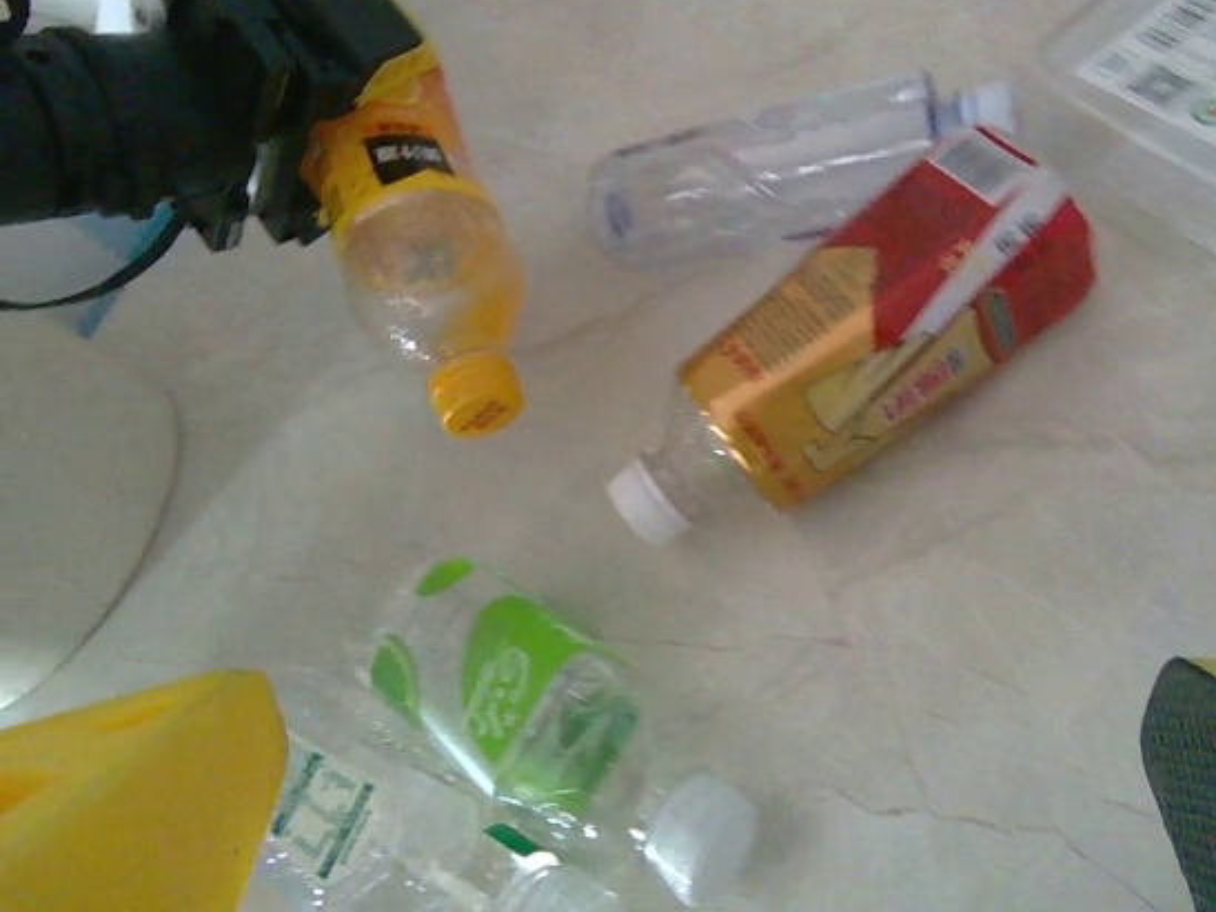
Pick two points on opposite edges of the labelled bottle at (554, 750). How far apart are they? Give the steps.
Real size: about 5.3 cm
Edge pixels: (502, 805), (627, 676)
Size in the image = sqrt((627 - 502)^2 + (805 - 676)^2) = 180 px
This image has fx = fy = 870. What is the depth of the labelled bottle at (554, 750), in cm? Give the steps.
Distance = focal length * real size / size in the image = 870 * 5.3 / 180 = 25.6 cm
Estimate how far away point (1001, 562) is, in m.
0.284
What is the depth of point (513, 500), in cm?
38.7
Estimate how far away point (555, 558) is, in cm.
36.2
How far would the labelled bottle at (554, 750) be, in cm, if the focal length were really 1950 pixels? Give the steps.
Distance = focal length * real size / size in the image = 1950 * 5.3 / 180 = 57.4 cm
